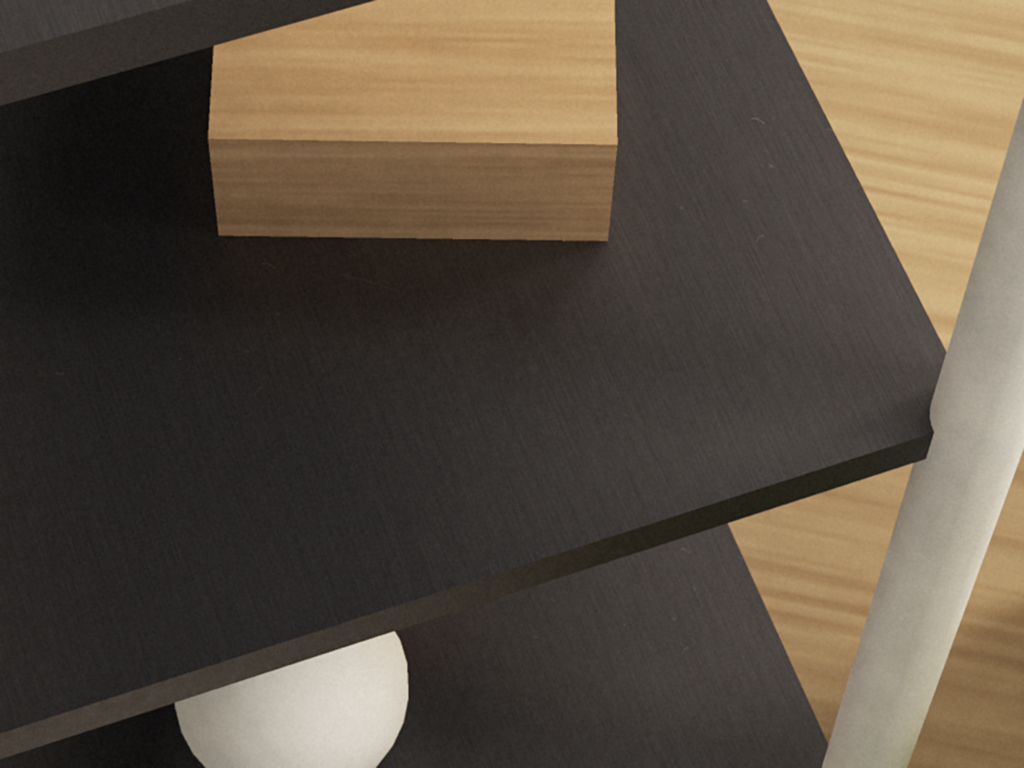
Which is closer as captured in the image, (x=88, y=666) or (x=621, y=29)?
(x=88, y=666)

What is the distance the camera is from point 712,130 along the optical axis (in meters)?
0.61

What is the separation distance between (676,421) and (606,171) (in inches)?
1.98

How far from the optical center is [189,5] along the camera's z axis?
0.38m

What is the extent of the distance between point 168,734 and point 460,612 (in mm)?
82

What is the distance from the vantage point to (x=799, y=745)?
758 millimetres

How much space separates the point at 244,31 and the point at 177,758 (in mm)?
391

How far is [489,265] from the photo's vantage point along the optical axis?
595 millimetres

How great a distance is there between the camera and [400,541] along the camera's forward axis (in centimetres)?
56.4

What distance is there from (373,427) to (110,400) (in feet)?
0.17

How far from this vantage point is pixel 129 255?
0.59 metres

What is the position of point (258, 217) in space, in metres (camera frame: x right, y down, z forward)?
(-0.050, -0.033, 0.591)

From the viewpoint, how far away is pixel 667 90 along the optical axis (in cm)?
61.7

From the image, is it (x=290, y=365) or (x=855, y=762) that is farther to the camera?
(x=855, y=762)

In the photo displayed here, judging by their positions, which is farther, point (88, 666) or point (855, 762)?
point (855, 762)

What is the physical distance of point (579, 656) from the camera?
76.9cm

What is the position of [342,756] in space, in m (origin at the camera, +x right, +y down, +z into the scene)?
(-0.040, 0.089, 0.711)
